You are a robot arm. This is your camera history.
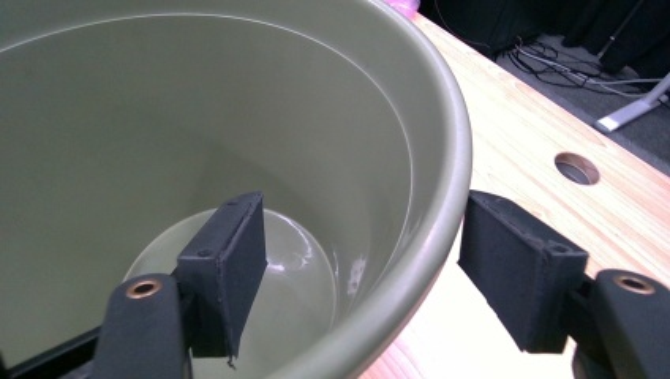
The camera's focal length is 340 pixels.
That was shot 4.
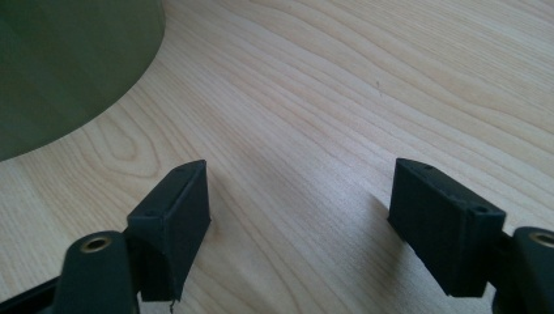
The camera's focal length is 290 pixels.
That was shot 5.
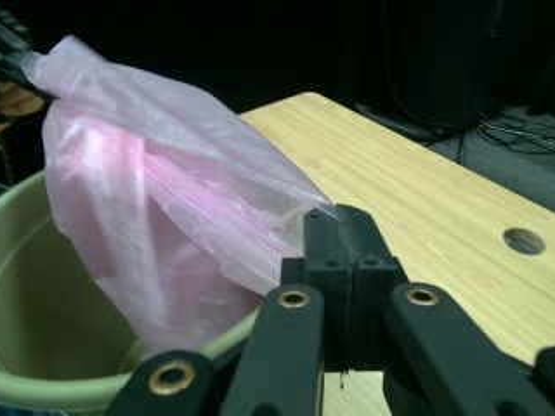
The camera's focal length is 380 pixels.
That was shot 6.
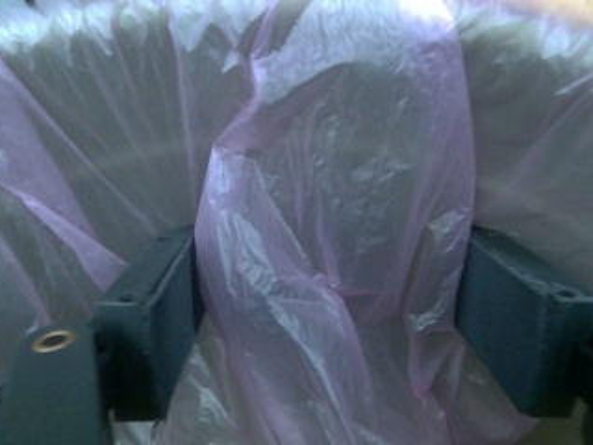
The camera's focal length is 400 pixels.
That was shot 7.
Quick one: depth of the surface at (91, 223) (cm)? 12.0 centimetres.
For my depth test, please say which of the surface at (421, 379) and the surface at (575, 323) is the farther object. The surface at (421, 379).
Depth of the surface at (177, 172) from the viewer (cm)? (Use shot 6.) 17.2 centimetres.
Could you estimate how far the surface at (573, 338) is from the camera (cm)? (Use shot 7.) 6.8 centimetres.
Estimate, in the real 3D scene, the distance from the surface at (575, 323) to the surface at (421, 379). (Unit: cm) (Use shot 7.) 5.1 centimetres.
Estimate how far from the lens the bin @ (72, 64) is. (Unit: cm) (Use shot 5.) 10.7 centimetres.
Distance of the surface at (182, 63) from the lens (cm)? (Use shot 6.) 140.0 centimetres.
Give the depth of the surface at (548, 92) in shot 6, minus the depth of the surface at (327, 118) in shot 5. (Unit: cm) 183.4 centimetres.
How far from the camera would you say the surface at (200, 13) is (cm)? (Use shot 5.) 16.6 centimetres.
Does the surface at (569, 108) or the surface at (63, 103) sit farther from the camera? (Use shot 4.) The surface at (569, 108).
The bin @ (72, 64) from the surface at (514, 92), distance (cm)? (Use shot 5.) 19.4 centimetres.
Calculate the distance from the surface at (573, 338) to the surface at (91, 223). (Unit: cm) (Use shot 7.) 12.1 centimetres.
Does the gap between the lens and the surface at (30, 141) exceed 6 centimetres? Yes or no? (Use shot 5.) Yes.
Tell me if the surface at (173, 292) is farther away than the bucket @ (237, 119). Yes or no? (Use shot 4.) No.
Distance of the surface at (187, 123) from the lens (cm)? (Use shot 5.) 12.6 centimetres.
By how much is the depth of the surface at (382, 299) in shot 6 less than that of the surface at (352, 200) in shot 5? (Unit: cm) 2.9 centimetres.
